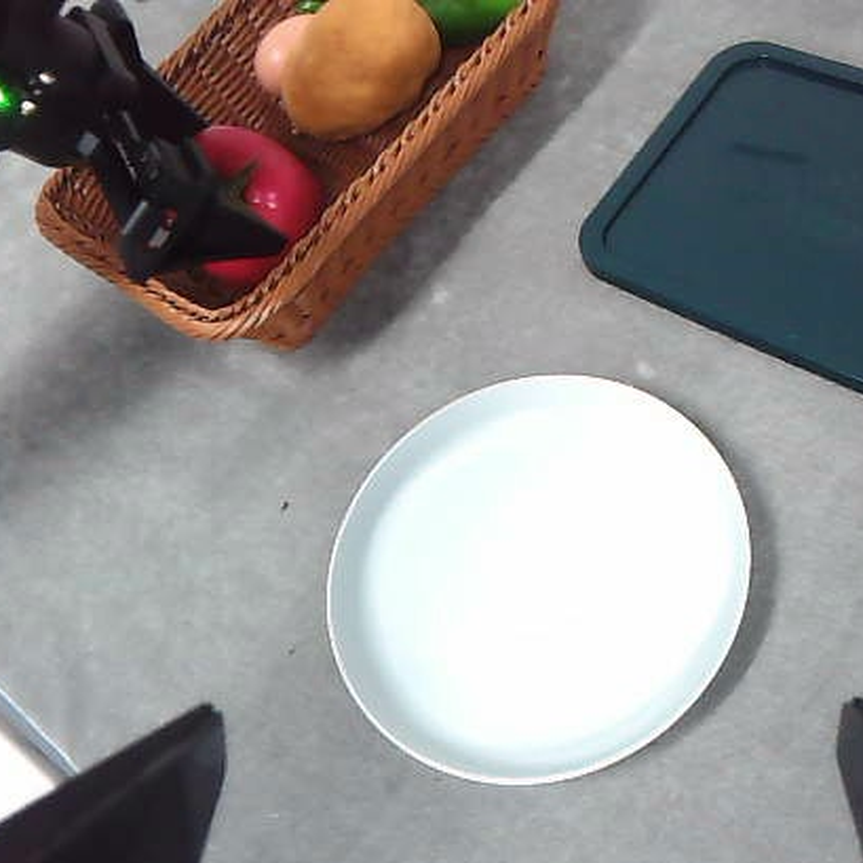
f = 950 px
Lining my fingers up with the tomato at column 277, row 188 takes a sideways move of 13.1 cm left.
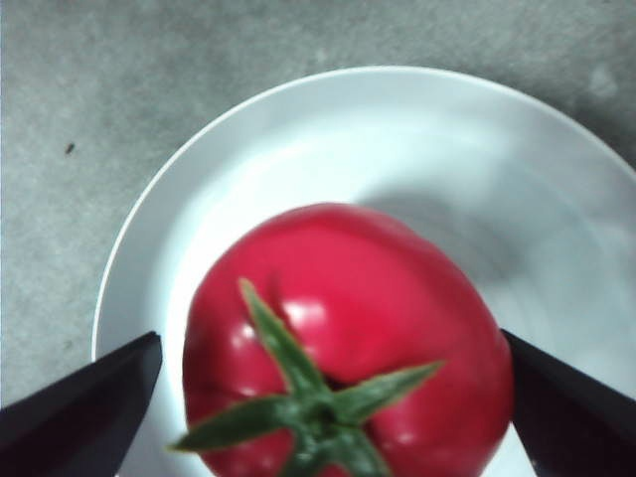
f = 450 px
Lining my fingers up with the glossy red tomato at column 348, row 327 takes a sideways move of 0.3 cm right.
